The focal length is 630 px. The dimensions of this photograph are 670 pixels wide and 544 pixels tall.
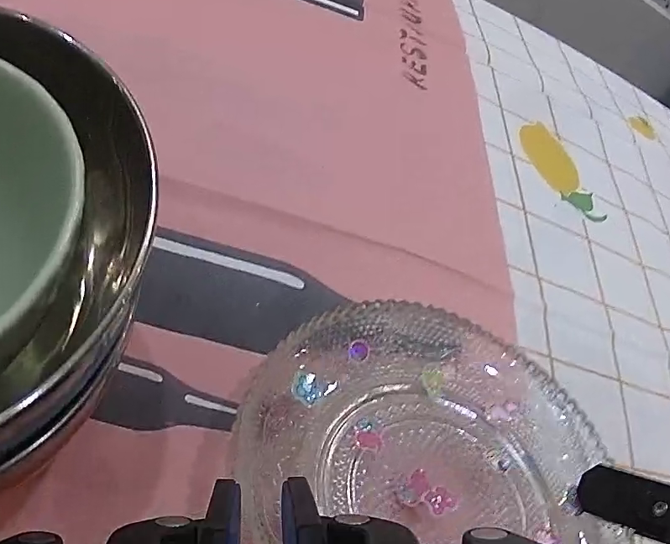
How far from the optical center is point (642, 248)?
38.9cm

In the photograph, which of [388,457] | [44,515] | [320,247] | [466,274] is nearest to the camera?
[44,515]

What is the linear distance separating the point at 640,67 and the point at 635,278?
1.497 m

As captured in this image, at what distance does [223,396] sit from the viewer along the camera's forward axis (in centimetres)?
21.0

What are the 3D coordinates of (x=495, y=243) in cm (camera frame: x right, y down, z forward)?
(8.4, -1.6, 31.9)

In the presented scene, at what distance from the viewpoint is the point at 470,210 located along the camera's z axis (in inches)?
12.88

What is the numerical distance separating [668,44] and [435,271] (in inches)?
64.08

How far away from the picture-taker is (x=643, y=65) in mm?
1552

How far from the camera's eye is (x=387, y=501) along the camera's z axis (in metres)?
0.183

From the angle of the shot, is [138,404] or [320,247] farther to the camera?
[320,247]

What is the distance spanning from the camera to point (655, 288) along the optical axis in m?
0.369

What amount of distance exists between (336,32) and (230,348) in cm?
24.4

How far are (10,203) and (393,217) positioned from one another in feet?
0.636

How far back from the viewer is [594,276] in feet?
1.130

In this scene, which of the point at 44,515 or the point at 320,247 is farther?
the point at 320,247

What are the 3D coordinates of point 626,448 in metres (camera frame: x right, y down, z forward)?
(0.146, 0.082, 0.276)

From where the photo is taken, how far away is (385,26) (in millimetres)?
411

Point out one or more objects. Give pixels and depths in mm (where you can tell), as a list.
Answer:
- glass plate (421, 448)
- pink mat (283, 138): 299 mm
